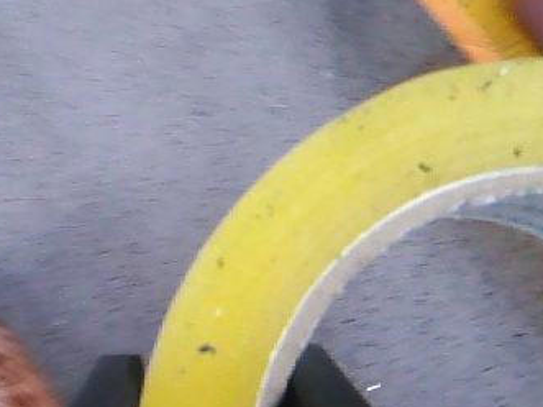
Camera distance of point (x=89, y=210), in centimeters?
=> Roughly 39.9 cm.
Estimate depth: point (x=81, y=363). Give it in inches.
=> Roughly 14.3 in.
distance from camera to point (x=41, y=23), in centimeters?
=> Roughly 45.6 cm.
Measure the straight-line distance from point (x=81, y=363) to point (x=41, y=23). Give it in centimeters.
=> Roughly 20.4 cm.
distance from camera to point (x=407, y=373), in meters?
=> Roughly 0.345 m.
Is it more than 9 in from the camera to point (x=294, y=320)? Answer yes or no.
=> No.
